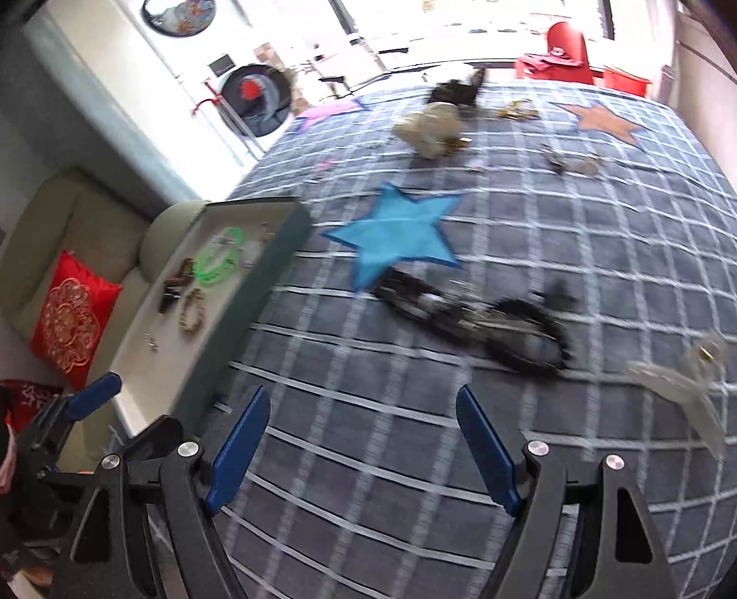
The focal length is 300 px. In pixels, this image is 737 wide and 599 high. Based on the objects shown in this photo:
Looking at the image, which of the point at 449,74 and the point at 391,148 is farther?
the point at 449,74

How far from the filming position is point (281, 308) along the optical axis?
253 millimetres

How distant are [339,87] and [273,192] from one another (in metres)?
1.32

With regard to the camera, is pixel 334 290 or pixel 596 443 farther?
pixel 334 290

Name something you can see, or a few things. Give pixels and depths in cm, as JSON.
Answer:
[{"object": "checked blanket", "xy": [539, 214], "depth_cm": 20.8}]

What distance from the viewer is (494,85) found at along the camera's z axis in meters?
0.37

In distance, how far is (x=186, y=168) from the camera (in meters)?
0.92

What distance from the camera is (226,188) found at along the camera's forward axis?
3.703ft

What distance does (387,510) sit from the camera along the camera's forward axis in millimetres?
140

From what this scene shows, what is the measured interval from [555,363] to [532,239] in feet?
0.34

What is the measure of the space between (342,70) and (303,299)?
5.495ft

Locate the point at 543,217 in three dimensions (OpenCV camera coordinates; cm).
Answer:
(14.3, -6.8, 20.6)

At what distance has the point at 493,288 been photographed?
191 millimetres

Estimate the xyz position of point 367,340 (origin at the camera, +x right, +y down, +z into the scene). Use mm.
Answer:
(0, 29, 206)

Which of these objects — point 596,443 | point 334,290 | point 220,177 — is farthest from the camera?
point 220,177

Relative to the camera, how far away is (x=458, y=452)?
0.15 metres

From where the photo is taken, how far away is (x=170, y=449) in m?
0.11

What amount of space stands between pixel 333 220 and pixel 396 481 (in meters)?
0.24
